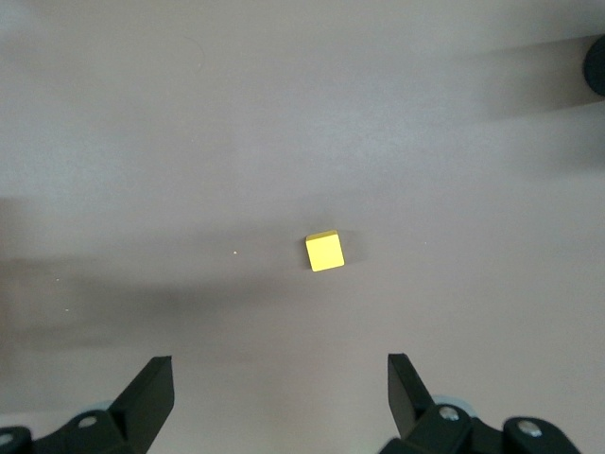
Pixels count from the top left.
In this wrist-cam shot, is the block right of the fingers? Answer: yes
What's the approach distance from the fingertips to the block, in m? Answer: 0.392 meters
